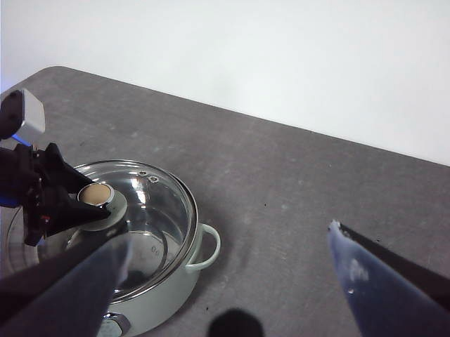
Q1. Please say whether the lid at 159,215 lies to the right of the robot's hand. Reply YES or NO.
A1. NO

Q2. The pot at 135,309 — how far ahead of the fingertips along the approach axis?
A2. 0.190 meters along the approach axis.

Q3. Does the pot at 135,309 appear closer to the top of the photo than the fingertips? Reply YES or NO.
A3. NO.

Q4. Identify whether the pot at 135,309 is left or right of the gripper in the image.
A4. Confirmed: left.

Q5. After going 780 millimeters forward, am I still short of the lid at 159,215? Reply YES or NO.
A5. NO

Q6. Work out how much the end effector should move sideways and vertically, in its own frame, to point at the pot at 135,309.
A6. Shift 0.117 meters left and 0.235 meters down.

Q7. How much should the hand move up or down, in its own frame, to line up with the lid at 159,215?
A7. Shift 0.210 meters down.

